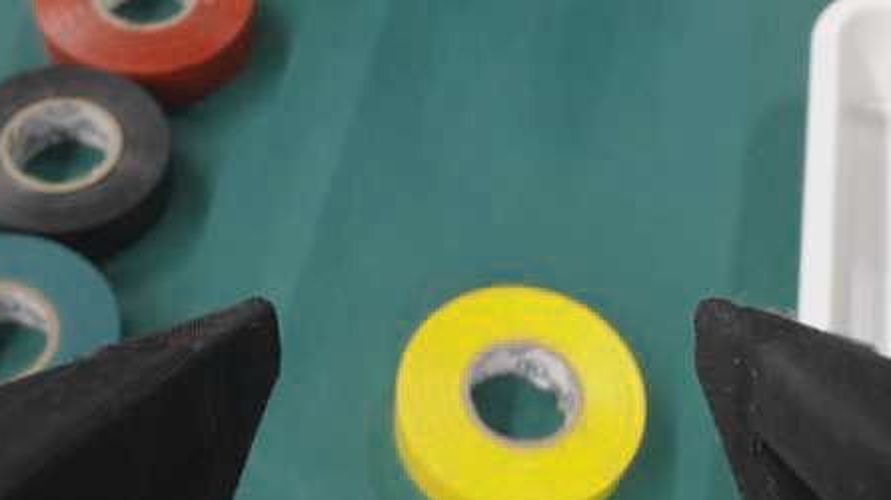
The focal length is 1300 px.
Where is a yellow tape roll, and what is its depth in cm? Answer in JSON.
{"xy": [508, 487], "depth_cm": 35.5}
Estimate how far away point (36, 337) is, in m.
0.375
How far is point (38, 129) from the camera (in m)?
0.403
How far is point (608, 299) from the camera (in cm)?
40.9
